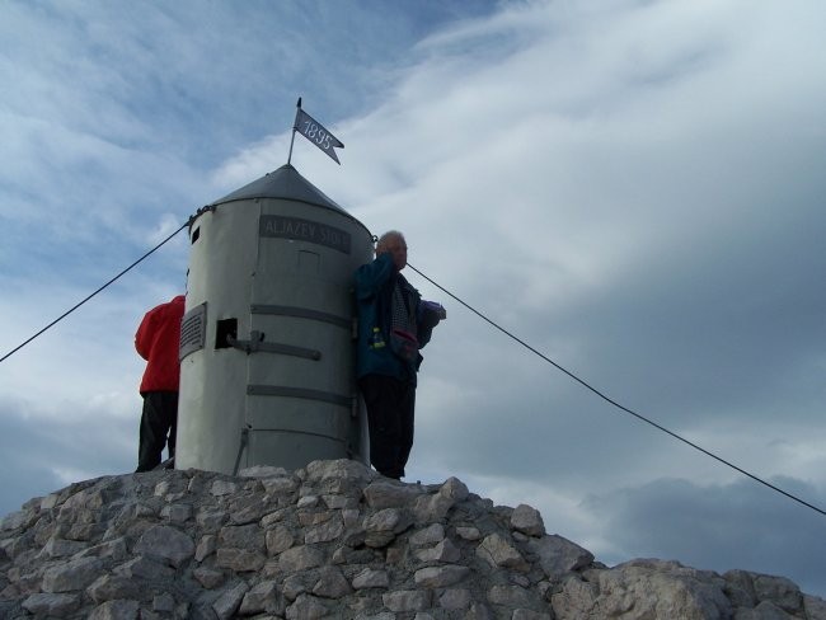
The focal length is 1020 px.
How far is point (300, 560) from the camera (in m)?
6.273
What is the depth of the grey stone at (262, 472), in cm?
719.1
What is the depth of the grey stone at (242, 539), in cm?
653.5
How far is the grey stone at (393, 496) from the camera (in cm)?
661.3
